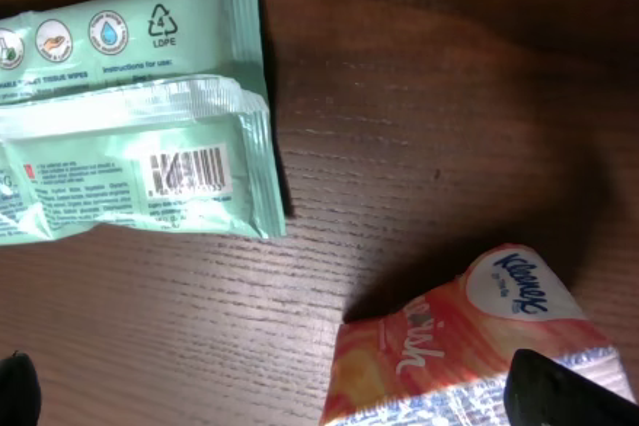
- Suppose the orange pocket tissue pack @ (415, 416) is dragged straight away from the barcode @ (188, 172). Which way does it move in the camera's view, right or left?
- Right
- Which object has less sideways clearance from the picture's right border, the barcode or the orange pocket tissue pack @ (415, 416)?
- The orange pocket tissue pack
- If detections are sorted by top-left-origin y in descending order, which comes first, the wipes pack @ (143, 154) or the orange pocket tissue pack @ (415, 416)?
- The orange pocket tissue pack
